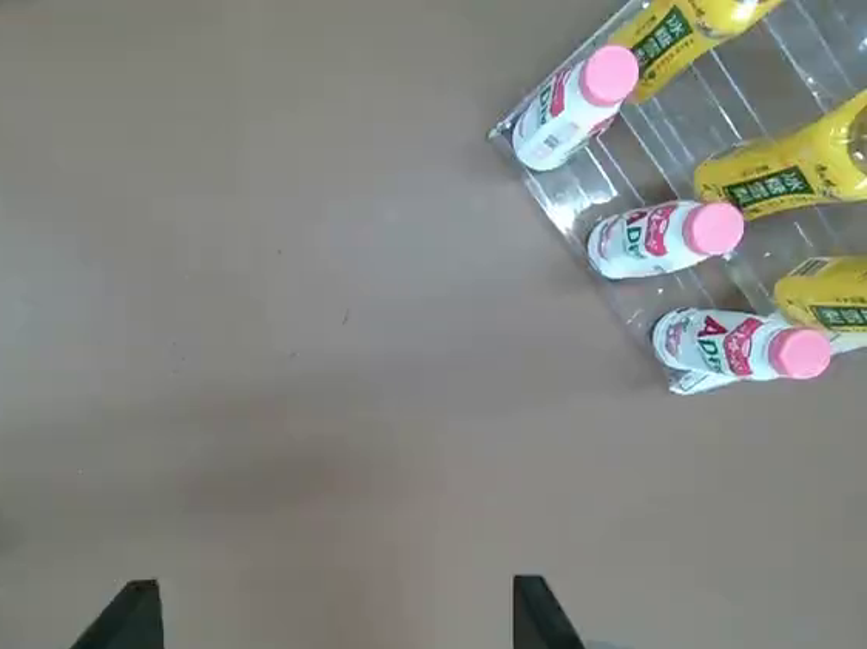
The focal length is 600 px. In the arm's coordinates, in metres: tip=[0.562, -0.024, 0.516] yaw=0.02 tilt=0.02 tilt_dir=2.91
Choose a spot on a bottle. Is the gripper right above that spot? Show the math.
Bottle: at (577, 104)
Going straight down, the gripper lands at: (378, 371)
Error right in the picture ≈ 0.158 m
Error up in the picture ≈ 0.225 m
Picture right, in the arm's axes = (cos(yaw), sin(yaw)) = (cos(0.02), sin(0.02)) = (1.000, 0.020)
Picture up, in the arm's axes = (-sin(yaw), cos(yaw)) = (-0.020, 1.000)
Move = error right × picture right + error up × picture up = 0.158 × (1.000, 0.020) + 0.225 × (-0.020, 1.000) = (0.153, 0.228) m
Goal = tip + move = (0.562, -0.024) + (0.153, 0.228) = (0.715, 0.204) m
Distance to move = √(0.153² + 0.228²) = 0.275 m
Lined up (within 0.02 m)? 0.275 ≥ 0.02, so no
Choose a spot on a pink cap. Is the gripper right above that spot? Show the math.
Pink cap: at (611, 73)
Going straight down, the gripper lands at: (378, 371)
Error right in the picture ≈ 0.174 m
Error up in the picture ≈ 0.239 m
Picture right, in the arm's axes = (cos(yaw), sin(yaw)) = (cos(0.02), sin(0.02)) = (1.000, 0.020)
Picture up, in the arm's axes = (-sin(yaw), cos(yaw)) = (-0.020, 1.000)
Move = error right × picture right + error up × picture up = 0.174 × (1.000, 0.020) + 0.239 × (-0.020, 1.000) = (0.169, 0.242) m
Goal = tip + move = (0.562, -0.024) + (0.169, 0.242) = (0.731, 0.218) m
Distance to move = √(0.169² + 0.242²) = 0.295 m
Lined up (within 0.02 m)? 0.295 ≥ 0.02, so no
